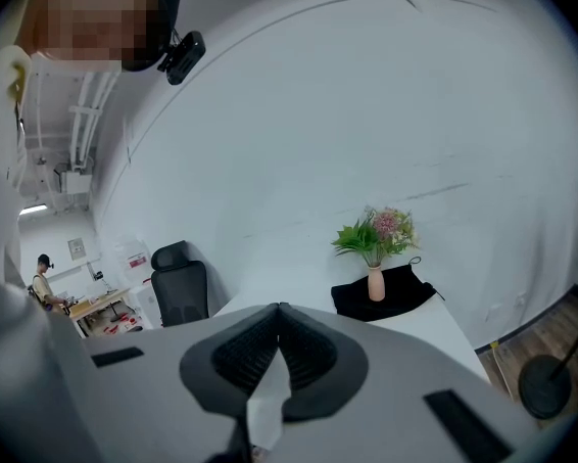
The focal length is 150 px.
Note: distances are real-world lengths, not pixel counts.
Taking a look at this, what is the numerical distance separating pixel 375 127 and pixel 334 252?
0.509 meters

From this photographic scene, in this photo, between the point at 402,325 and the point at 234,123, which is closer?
the point at 402,325

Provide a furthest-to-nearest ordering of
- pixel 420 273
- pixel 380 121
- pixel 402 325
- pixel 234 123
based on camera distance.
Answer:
pixel 234 123 → pixel 420 273 → pixel 380 121 → pixel 402 325

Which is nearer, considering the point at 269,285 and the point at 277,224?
the point at 277,224

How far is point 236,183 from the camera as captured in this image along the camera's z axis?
688mm

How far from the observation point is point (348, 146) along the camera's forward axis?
50.8 cm

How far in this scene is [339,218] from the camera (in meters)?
0.580

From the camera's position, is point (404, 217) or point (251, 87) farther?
point (251, 87)

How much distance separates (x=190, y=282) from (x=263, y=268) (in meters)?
0.507

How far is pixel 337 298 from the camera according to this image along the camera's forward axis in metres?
0.520

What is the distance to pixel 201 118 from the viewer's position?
666 millimetres

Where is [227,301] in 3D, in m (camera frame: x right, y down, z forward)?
(-0.389, 0.445, 0.896)

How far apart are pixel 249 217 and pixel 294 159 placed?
1.071ft

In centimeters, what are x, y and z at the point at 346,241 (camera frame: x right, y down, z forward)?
(18.3, 3.3, 47.4)

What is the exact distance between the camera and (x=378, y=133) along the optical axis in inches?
18.15

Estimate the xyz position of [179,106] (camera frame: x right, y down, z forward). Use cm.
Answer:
(-71.1, -81.6, 69.8)

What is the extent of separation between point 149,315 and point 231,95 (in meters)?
1.809

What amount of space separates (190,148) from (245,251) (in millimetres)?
683

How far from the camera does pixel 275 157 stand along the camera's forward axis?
0.605 metres

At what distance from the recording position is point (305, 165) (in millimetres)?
574

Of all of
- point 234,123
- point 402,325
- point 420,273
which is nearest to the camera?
point 402,325

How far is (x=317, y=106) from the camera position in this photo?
0.501 meters

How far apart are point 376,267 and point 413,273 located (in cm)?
20.4
